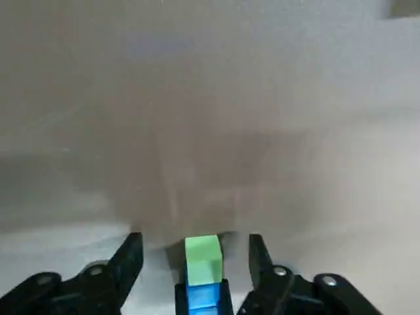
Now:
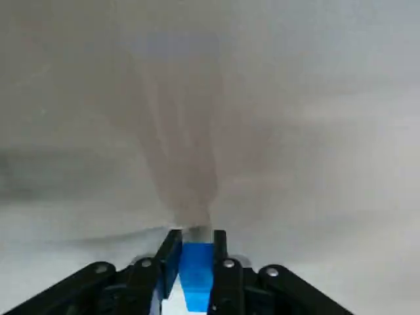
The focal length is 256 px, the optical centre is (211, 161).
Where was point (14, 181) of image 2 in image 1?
[29, 220]
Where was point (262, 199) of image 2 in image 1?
[278, 234]
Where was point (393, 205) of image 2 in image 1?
[397, 238]
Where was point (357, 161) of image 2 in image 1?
[366, 198]
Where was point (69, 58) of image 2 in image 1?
[101, 100]
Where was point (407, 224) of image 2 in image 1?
[409, 255]
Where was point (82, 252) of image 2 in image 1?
hidden
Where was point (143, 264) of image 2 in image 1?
on the gripper
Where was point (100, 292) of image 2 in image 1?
on the gripper
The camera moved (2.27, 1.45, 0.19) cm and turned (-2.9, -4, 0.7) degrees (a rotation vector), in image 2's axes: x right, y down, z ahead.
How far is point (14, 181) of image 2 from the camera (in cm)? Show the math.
In image 1: (29, 220)
Lens distortion: small
Without the rotation = (29, 220) rotated by (2.9, 4, -0.7) degrees = (57, 206)
Parallax in x = 57 - 14 = 43 px
Pixels from centre = 57 - 211 = -154 px
Depth = (focal length * move right - pixels from centre * move ahead) / parallax = (256 * 2.27 - (-154) * 0.19) / 43 = (581.12 - (-29.26)) / 43 = 610.38 / 43 = 14.2 cm
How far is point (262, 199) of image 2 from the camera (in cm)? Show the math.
In image 1: (278, 234)
Lens distortion: small
Without the rotation = (278, 234) rotated by (2.9, 4, -0.7) degrees = (297, 221)
Parallax in x = 297 - 262 = 35 px
Pixels from centre = 297 - 211 = 86 px
Depth = (focal length * move right - pixels from centre * move ahead) / parallax = (256 * 2.27 - 86 * 0.19) / 35 = (581.12 - 16.34) / 35 = 564.78 / 35 = 16.1 cm
